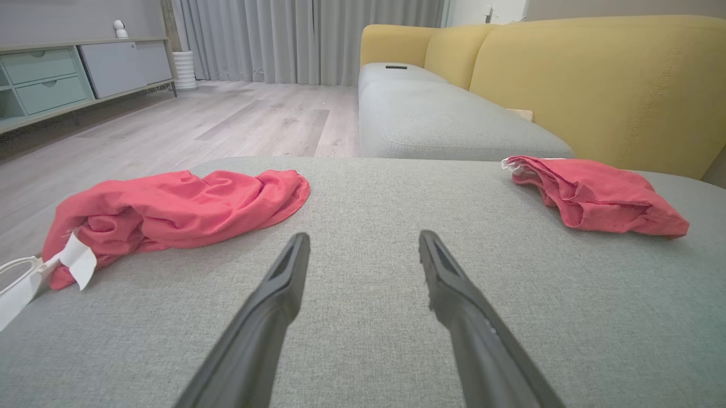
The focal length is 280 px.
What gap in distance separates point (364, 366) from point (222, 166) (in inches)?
16.26

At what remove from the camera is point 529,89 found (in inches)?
41.17

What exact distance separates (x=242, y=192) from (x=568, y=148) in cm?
85.4

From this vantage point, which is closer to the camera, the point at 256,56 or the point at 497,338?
the point at 497,338

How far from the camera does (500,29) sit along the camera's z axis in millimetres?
1377

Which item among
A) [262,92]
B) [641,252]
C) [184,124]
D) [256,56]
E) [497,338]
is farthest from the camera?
[256,56]

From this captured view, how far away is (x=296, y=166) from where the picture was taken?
1.505 ft

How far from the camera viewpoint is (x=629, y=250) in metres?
0.288

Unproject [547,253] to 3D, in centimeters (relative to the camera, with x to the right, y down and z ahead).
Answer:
(18.9, 3.8, 28.1)

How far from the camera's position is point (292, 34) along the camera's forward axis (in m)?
3.343

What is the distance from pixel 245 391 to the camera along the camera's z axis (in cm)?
5.5

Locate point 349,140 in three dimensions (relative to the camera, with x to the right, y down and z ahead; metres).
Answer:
(-0.086, -0.487, 1.768)

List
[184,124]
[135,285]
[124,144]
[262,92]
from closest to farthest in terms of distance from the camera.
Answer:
[135,285], [124,144], [184,124], [262,92]

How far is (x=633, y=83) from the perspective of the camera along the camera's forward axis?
2.088ft

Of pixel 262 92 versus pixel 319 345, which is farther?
pixel 262 92

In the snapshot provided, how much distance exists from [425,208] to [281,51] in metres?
3.884

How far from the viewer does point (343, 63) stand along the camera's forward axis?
353.9cm

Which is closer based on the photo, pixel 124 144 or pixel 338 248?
pixel 338 248

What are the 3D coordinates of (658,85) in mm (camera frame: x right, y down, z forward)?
(677, -300, 593)

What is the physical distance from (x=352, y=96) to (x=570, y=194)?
3045 mm

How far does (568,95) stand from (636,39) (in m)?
0.212

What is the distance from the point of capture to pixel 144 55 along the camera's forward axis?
2143 millimetres

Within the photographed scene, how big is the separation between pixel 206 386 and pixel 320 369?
152 millimetres
